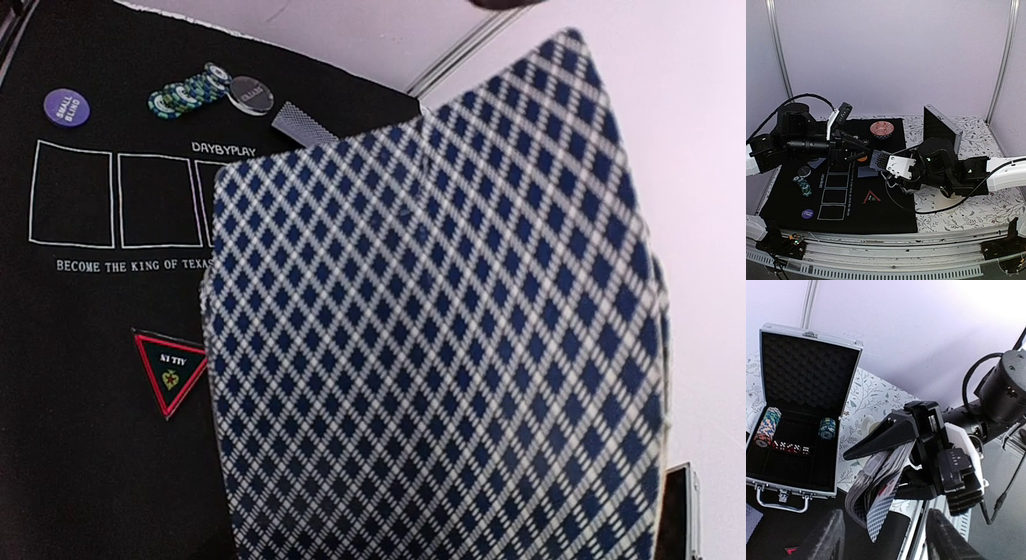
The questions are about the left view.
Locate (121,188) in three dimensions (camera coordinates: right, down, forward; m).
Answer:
(-0.210, -0.074, 0.278)

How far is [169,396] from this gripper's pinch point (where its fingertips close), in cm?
21.1

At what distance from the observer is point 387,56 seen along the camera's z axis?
68.1 cm

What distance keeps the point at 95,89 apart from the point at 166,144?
3.87 inches

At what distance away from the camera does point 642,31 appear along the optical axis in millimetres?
466

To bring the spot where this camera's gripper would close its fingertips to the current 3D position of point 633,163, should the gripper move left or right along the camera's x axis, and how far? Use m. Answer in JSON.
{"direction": "right", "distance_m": 0.399}

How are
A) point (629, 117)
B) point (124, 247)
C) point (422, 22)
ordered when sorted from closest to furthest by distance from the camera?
1. point (124, 247)
2. point (629, 117)
3. point (422, 22)

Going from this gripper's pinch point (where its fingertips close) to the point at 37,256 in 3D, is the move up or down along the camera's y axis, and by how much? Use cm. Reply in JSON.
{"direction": "up", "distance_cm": 6.7}

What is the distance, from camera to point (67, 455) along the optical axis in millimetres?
175

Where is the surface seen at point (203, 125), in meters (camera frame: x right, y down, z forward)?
(-0.179, -0.159, 0.366)

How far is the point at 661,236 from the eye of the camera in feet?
1.59

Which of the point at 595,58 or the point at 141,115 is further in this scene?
the point at 595,58

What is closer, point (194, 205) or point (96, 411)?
point (96, 411)

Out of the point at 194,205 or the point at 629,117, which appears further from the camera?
the point at 629,117

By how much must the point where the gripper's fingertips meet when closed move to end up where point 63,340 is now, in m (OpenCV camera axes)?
(-0.206, -0.012, 0.110)

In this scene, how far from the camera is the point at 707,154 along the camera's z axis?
42.4 centimetres

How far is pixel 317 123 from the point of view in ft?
1.60

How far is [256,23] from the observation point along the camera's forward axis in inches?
20.01

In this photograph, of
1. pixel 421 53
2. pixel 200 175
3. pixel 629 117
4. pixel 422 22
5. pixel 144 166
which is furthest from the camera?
pixel 421 53

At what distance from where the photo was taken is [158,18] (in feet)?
1.23

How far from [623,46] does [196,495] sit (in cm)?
80.5

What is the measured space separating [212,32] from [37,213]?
0.36 m

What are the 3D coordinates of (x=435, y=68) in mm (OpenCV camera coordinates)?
(124, -435, 741)

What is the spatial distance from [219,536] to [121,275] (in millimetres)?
199

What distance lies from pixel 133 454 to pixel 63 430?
5.0cm

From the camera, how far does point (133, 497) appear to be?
19.5cm

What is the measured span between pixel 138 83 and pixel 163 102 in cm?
3.8
